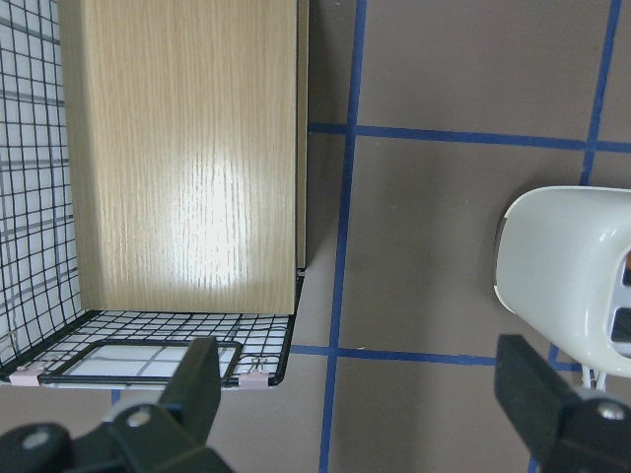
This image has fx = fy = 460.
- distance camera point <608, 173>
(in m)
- approximately 0.463 m
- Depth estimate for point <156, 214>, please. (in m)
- approximately 0.412 m
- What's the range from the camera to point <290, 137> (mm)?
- approximately 436 mm
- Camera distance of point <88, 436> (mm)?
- approximately 101 mm
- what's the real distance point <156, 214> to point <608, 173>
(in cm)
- approximately 44.2 cm
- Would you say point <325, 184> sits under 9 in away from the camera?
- no
